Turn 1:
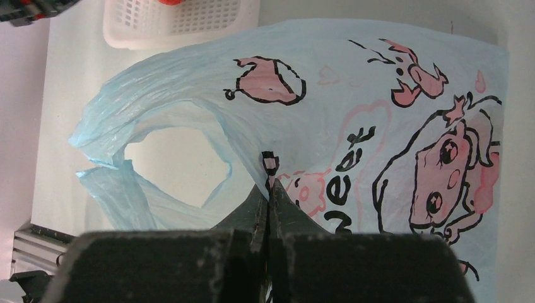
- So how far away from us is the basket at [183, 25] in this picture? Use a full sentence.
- The z-distance from the camera to the basket at [183, 25] is 506mm.
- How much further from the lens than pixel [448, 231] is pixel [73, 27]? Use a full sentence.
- The depth of pixel [73, 27] exceeds that of pixel [448, 231] by 359mm.
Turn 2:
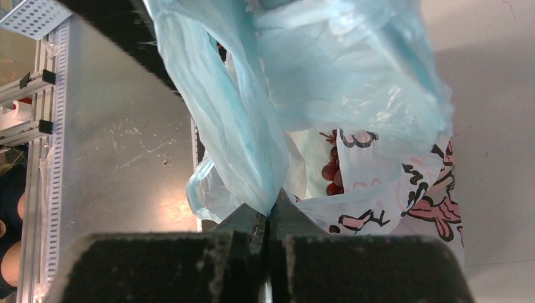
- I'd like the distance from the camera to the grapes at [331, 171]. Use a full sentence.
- The image puts the grapes at [331, 171] at a depth of 339mm.
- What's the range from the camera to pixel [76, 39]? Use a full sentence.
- Pixel [76, 39] appears at a camera distance of 638mm.
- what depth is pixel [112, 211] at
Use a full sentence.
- The camera's distance to pixel [112, 211] comes out to 508mm.
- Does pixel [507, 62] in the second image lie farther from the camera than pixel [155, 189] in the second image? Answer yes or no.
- no
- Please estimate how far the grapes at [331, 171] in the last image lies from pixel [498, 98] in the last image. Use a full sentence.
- The real-world distance between the grapes at [331, 171] in the last image and pixel [498, 98] in the last image is approximately 218mm.
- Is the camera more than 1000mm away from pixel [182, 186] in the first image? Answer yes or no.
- no
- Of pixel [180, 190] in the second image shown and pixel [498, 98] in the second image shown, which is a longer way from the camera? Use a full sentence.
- Of the pair pixel [180, 190] in the second image shown and pixel [498, 98] in the second image shown, the one farther out is pixel [180, 190] in the second image shown.
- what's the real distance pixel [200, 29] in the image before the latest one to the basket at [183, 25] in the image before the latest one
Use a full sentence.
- The segment joining pixel [200, 29] in the image before the latest one and the basket at [183, 25] in the image before the latest one has a length of 44mm.
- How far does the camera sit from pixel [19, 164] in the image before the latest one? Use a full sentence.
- The camera sees pixel [19, 164] in the image before the latest one at a depth of 673mm.
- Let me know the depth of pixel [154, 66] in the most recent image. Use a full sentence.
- The image puts pixel [154, 66] in the most recent image at a depth of 94mm.
